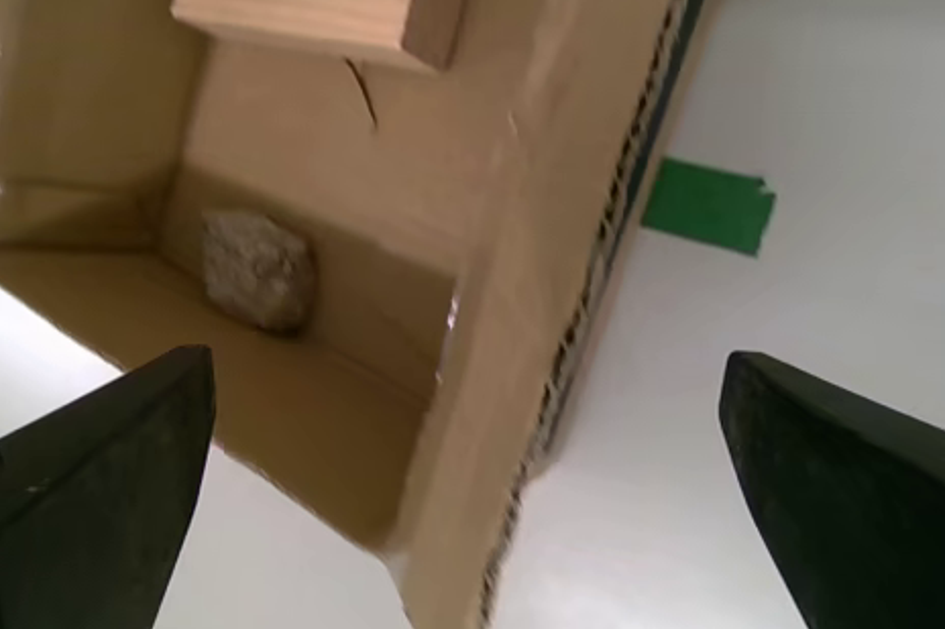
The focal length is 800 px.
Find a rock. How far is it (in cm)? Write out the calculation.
Pixel: (261, 279)
Edges: (260, 216), (260, 328)
Span in pixels = 328 - 216 = 112 px
Real span ≈ 4.9 cm
Depth = focal length * real span / span in pixels = 800 * 4.9 / 112 = 35.0 cm
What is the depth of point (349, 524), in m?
0.221
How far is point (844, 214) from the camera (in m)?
0.247
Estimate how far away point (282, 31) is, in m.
0.312
